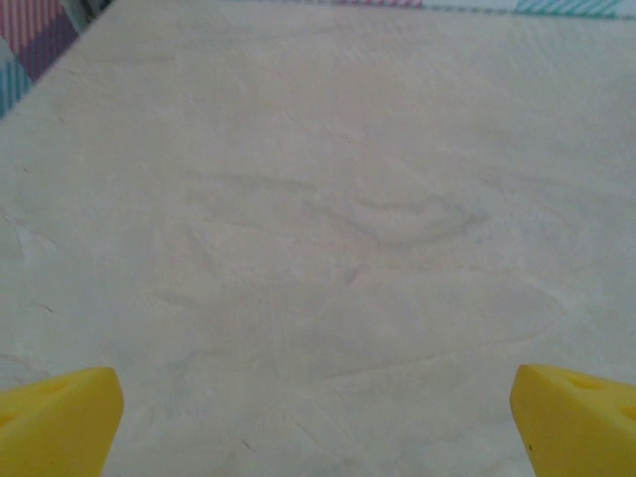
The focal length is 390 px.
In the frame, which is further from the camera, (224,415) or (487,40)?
(487,40)

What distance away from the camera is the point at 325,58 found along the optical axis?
302 millimetres

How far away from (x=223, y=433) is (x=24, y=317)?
0.371ft

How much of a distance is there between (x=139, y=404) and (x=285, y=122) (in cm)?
18.4

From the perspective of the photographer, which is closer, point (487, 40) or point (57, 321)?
point (57, 321)

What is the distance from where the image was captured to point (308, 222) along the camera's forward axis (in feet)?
0.699

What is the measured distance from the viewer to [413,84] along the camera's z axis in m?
0.281

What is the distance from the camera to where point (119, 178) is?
9.17 inches

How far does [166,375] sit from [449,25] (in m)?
0.342

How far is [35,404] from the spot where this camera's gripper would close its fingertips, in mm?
56

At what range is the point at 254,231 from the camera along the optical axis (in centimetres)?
21.0

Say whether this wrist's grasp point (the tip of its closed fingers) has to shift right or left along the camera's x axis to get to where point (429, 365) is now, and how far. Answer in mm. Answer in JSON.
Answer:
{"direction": "right", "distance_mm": 50}

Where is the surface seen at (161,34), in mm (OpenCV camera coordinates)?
(-128, -175, 328)

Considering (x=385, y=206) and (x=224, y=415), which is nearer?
(x=224, y=415)

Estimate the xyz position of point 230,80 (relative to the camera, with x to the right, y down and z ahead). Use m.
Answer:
(-0.061, -0.117, 0.287)

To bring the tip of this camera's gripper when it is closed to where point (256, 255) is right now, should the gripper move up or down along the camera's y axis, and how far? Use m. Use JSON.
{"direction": "up", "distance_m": 0.027}

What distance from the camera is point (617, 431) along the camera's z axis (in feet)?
0.207

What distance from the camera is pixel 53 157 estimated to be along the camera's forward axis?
0.244 meters

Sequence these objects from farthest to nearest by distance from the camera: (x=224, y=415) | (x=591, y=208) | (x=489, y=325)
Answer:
(x=591, y=208) → (x=489, y=325) → (x=224, y=415)

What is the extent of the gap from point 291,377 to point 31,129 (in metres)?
0.242

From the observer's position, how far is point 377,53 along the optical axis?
305 mm

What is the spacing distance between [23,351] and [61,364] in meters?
0.020

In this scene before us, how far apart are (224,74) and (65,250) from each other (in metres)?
0.170

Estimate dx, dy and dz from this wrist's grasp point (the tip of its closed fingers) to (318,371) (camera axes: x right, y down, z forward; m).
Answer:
(0.002, 0.021, 0.075)

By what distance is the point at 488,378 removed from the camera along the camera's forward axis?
0.165 m

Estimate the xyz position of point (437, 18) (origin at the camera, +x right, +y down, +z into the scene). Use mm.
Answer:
(109, -193, 337)

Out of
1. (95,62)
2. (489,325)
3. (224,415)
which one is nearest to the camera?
(224,415)
